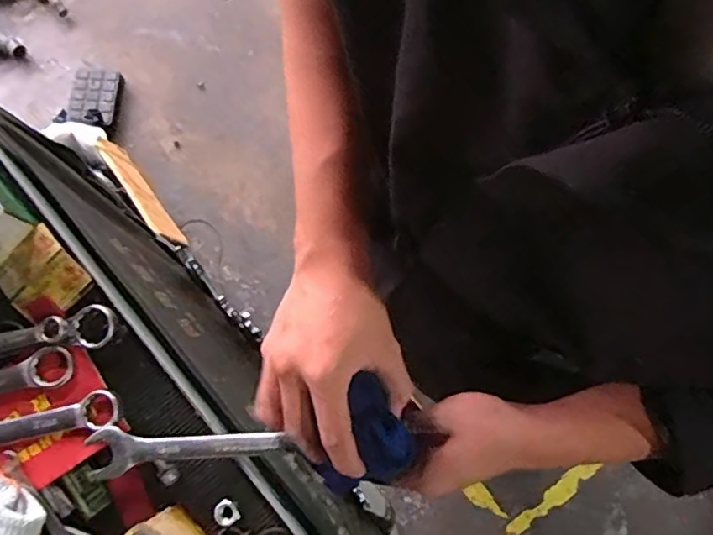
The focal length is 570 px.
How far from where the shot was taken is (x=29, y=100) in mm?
1579

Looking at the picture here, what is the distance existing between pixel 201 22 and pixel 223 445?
60.31 inches

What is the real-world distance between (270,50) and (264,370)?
4.702ft

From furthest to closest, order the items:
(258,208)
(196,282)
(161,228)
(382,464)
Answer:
(258,208) → (161,228) → (196,282) → (382,464)

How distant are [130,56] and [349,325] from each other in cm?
152.5

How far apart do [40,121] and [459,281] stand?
1.545 metres

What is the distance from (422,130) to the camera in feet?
0.949

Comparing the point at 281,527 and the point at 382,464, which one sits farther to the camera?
the point at 281,527

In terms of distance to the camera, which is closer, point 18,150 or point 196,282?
point 18,150

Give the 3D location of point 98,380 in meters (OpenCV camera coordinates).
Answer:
(-0.200, 0.088, 0.449)

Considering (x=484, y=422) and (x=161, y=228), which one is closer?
(x=484, y=422)

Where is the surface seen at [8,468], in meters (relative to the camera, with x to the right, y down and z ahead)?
(-0.262, 0.152, 0.436)

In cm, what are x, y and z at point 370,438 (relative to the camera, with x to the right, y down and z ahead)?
(1.0, 11.3, 37.5)

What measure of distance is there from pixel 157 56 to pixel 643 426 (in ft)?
5.315

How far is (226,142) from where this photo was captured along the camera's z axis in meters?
1.599

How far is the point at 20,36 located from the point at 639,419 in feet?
6.062

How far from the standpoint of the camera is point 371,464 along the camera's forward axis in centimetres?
37.4

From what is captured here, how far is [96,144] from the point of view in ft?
4.420

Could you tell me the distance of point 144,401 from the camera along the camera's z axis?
45.4 centimetres

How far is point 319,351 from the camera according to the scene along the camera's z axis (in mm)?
369

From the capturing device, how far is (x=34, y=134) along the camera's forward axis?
0.567 metres

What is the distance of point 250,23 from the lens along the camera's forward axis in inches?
65.54

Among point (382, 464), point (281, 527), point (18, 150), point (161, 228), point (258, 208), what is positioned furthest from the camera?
point (258, 208)
